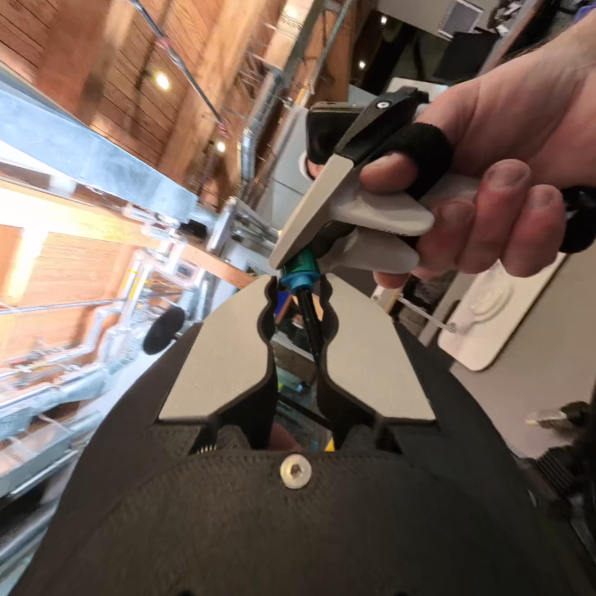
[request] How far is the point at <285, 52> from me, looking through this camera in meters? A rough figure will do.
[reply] Roughly 2.9 meters.
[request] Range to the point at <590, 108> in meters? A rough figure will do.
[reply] Roughly 0.1 meters.
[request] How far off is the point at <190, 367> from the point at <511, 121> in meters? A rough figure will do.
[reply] Roughly 0.2 meters.
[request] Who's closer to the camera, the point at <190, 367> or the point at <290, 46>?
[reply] The point at <190, 367>.
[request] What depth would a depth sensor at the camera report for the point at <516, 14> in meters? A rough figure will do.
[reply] Roughly 1.8 meters.
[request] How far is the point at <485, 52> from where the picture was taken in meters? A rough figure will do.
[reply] Roughly 2.2 meters.
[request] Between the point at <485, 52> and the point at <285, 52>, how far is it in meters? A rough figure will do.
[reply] Roughly 2.0 meters.
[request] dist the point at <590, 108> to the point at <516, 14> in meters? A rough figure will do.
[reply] Roughly 2.9 meters.
